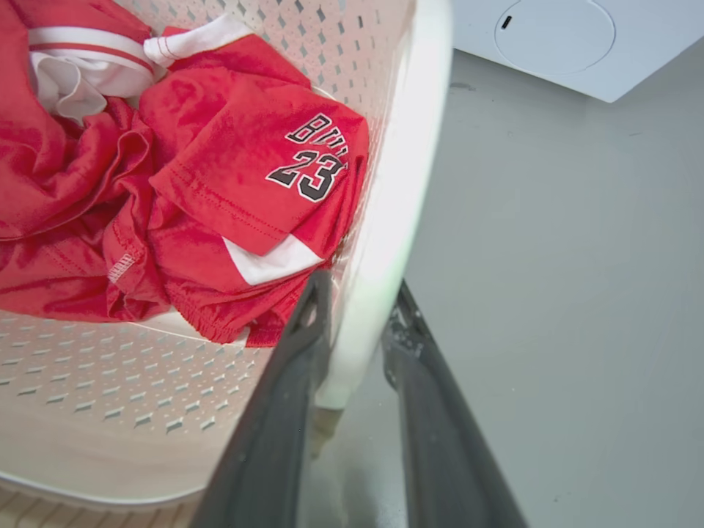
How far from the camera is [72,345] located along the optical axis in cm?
20.4

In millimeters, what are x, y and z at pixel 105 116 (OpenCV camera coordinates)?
(-157, -94, 222)

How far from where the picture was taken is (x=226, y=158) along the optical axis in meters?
0.199

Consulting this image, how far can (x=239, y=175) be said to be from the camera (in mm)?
199

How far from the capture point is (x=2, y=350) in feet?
0.595

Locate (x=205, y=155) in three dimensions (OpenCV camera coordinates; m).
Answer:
(-0.081, -0.060, 0.196)

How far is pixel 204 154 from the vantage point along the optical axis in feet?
0.642

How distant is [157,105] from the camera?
0.745 feet

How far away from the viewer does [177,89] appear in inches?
8.77

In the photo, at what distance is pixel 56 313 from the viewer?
0.708ft

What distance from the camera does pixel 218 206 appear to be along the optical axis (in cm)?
19.9

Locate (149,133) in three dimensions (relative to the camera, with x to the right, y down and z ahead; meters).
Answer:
(-0.127, -0.083, 0.221)
